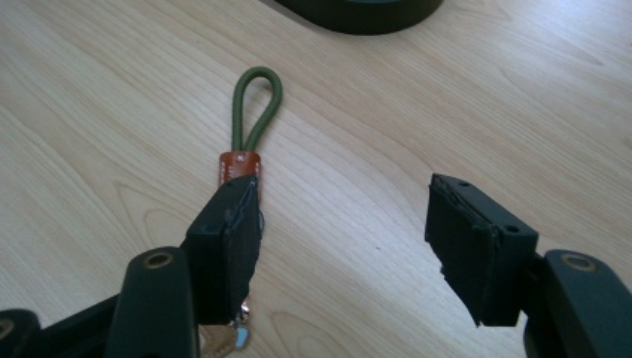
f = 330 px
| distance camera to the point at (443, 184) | 93 millimetres |
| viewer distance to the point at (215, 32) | 252 millimetres |
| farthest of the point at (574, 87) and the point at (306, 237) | the point at (574, 87) |
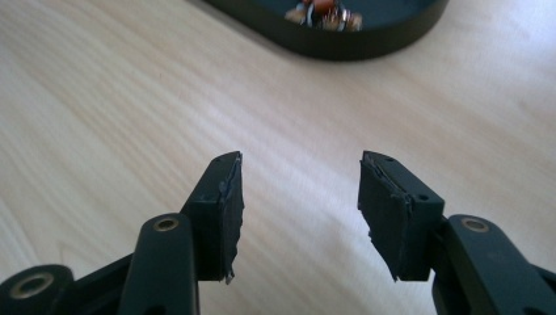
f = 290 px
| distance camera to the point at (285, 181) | 163 millimetres |
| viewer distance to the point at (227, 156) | 100 millimetres |
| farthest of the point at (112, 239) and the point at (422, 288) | the point at (112, 239) |
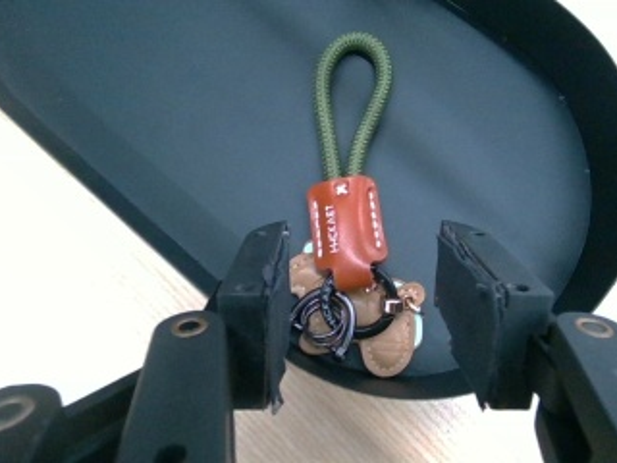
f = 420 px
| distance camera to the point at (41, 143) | 182 millimetres |
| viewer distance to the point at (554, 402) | 65 millimetres |
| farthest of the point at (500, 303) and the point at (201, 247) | the point at (201, 247) |
